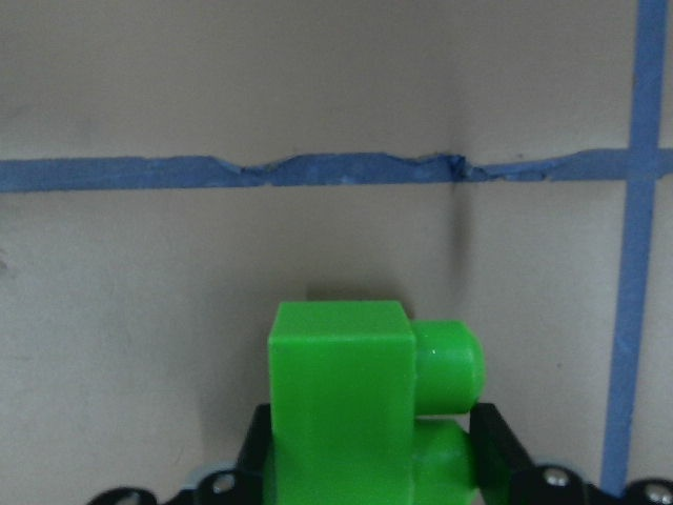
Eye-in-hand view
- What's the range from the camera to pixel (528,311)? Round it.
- 17 centimetres.
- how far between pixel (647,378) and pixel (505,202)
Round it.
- 8 centimetres.
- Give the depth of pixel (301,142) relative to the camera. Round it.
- 16 centimetres.
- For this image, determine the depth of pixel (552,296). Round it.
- 17 centimetres.
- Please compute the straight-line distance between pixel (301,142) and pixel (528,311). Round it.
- 10 centimetres.
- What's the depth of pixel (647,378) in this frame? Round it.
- 17 centimetres.
